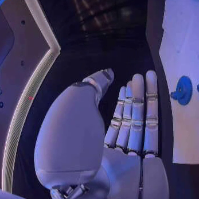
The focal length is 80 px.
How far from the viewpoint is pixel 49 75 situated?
1127 millimetres

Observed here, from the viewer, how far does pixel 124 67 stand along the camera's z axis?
0.731 m

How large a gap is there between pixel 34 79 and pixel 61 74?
585mm

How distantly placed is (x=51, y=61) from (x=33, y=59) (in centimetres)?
35.3

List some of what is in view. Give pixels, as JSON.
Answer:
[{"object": "disc", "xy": [183, 90]}]

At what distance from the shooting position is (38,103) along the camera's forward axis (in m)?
0.992

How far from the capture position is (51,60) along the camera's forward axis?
1.214 metres

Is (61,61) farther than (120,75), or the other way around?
(61,61)

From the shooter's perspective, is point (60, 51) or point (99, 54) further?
point (60, 51)

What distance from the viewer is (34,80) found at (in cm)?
104.7

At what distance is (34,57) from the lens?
1008 millimetres

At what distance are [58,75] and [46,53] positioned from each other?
597 millimetres

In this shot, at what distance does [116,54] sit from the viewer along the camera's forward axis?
0.828m

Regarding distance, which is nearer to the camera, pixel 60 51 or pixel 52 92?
pixel 52 92

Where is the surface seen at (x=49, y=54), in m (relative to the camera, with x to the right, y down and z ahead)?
(-0.932, -0.670, 1.166)

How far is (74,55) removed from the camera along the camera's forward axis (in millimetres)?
1084

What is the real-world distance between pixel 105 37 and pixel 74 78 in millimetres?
679

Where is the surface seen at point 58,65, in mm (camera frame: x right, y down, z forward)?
(-675, -454, 1137)
